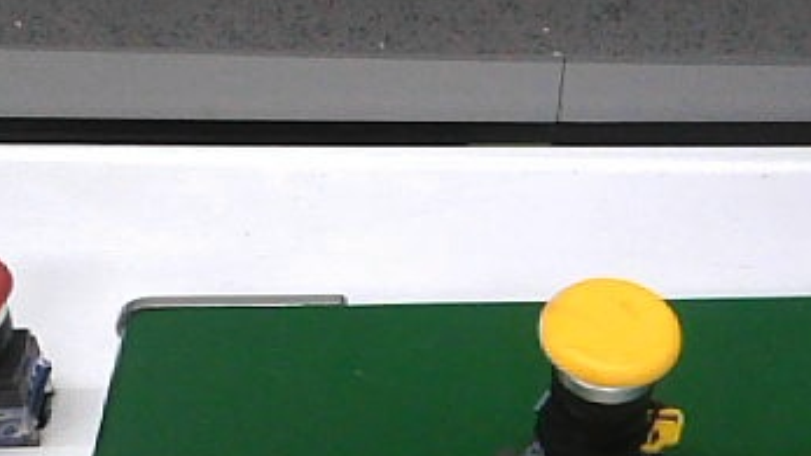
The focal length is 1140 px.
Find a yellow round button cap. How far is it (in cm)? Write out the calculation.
Position in the image: (608, 330)
Edge pixels: (541, 333), (681, 333)
Size in pixels = 681 - 541 = 140 px
Physical size: about 3.8 cm
Distance from the camera = focal length * physical size / size in pixels = 1140 * 3.8 / 140 = 30.9 cm
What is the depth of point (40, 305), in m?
0.499
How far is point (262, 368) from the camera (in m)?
0.389
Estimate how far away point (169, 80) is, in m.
0.564
